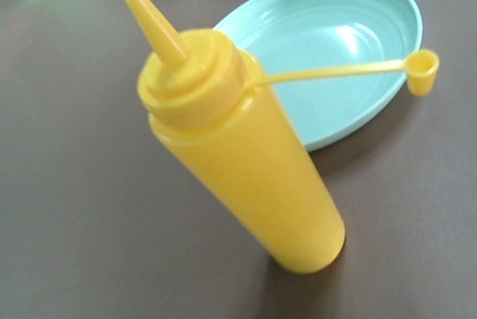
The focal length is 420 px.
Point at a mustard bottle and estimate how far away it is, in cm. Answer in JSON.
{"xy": [226, 126], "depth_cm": 14.5}
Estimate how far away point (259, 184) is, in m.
0.174
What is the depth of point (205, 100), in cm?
13.7
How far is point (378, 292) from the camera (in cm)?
23.1
